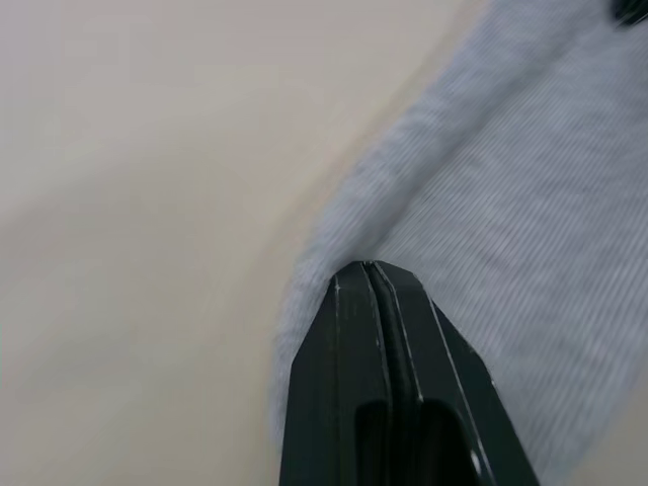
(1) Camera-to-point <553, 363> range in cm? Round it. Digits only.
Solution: 8
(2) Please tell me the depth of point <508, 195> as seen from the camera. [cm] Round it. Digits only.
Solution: 9
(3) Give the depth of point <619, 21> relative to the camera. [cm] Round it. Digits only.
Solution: 11
